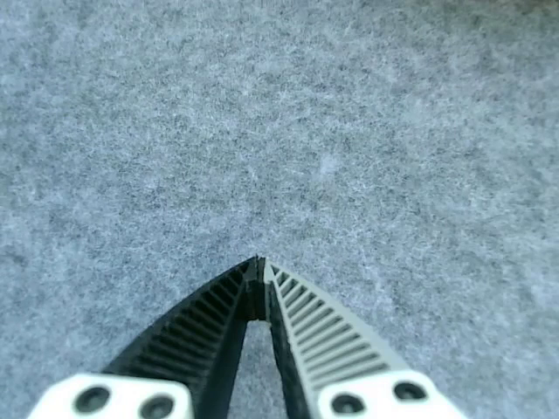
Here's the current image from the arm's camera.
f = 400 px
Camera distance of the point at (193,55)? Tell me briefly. The point at (193,55) sits 13.4 centimetres from the camera.
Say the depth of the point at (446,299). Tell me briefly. The point at (446,299) sits 12.5 centimetres from the camera.
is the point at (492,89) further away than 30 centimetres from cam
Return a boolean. false
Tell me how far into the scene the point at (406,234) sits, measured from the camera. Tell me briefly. The depth of the point at (406,234) is 12.7 centimetres.
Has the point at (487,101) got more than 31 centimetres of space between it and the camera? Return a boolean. false
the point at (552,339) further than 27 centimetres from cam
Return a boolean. false
